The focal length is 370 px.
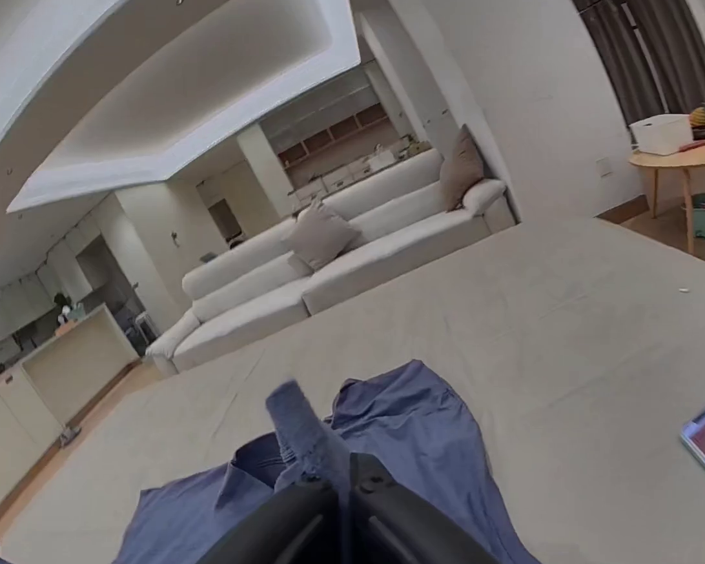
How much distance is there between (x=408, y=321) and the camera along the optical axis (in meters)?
0.856

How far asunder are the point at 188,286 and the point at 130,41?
6.548 ft

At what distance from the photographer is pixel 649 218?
1631 mm

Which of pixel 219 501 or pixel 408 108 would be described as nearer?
pixel 219 501

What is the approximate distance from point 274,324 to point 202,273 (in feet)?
3.432

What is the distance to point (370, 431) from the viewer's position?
1.752 ft

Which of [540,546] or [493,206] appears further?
[493,206]

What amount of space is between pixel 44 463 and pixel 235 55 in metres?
4.716

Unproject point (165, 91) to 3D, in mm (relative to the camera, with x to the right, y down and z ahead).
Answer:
(-2039, -2140, 3392)

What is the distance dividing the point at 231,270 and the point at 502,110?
224.3 cm

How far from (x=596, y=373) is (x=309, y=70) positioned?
5.724 m

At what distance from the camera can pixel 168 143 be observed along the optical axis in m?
5.059

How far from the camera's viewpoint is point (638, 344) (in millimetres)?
414

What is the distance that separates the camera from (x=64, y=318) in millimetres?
4459

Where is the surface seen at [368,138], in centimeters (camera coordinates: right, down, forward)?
(26.1, -229.7, 560.0)

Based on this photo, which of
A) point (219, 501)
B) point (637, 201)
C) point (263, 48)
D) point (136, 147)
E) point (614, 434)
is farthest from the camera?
point (136, 147)

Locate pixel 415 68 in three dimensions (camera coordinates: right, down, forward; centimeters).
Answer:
(65.5, -219.8, 335.8)

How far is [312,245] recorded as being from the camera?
8.260 feet

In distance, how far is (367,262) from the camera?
2.083 metres

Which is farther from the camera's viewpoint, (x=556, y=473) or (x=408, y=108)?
(x=408, y=108)

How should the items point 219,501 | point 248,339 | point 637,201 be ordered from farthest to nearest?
point 248,339 → point 637,201 → point 219,501

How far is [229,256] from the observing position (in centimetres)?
285.5

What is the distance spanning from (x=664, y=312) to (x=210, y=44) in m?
3.929
